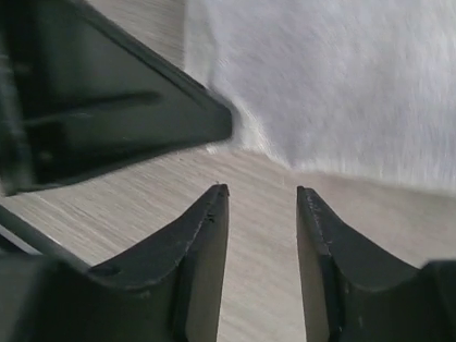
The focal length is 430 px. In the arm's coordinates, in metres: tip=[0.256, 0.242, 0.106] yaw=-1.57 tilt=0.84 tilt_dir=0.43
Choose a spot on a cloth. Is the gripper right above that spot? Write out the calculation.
Cloth: at (408, 36)
Going straight down, the gripper lands at: (329, 161)
Error right in the image ≈ 0.038 m
Error up in the image ≈ 0.063 m
Image right, in the arm's axes = (cos(yaw), sin(yaw)) = (cos(-1.57), sin(-1.57)) = (0.001, -1.000)
Image up, in the arm's axes = (-sin(yaw), cos(yaw)) = (1.000, 0.001)
Move = error right × image right + error up × image up = 0.038 × (0.001, -1.000) + 0.063 × (1.000, 0.001) = (0.063, -0.038) m
Goal = tip + move = (0.256, 0.242) + (0.063, -0.038) = (0.319, 0.204) m
Distance to move = √(0.063² + (-0.038)²) = 0.074 m
Lined up (within 0.02 m)? 0.074 ≥ 0.02, so no
